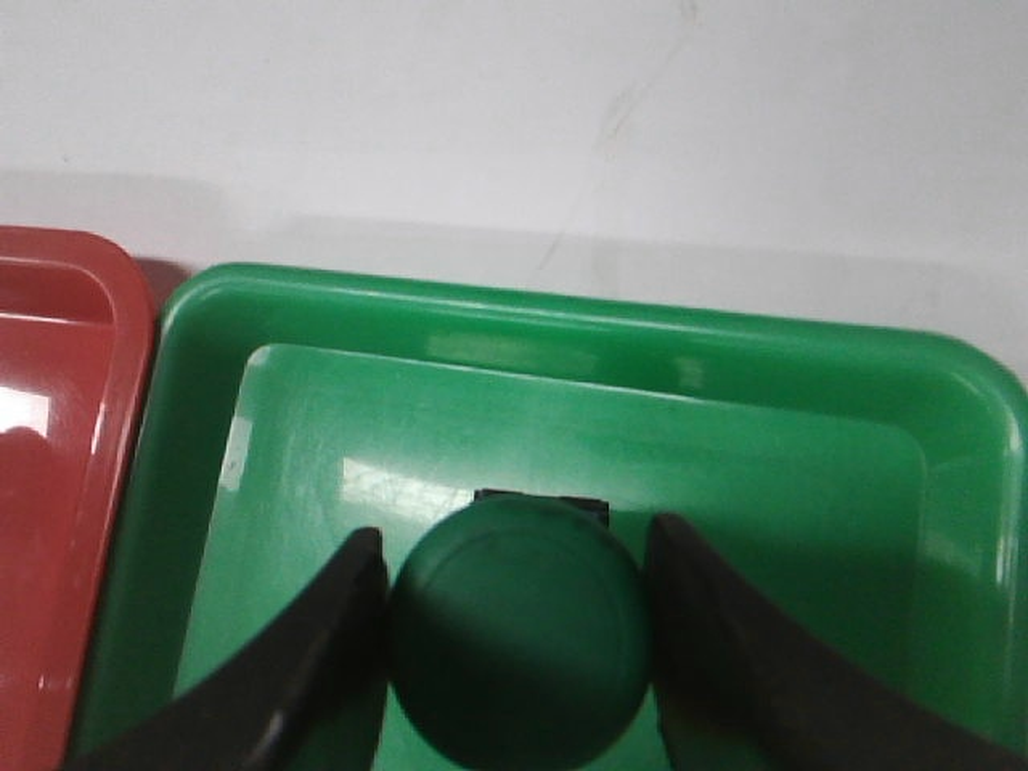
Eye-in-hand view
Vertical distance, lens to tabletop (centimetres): 23.9
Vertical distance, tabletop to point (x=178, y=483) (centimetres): 1.7
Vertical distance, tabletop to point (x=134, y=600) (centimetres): 2.5
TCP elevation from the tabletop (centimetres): 12.1
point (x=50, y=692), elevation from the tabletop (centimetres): 3.9
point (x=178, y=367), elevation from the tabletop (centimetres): 2.6
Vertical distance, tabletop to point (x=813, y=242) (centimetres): 0.0
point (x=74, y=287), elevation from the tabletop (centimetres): 2.4
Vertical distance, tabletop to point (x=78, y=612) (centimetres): 3.8
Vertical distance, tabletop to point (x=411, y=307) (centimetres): 2.7
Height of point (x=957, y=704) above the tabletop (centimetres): 1.7
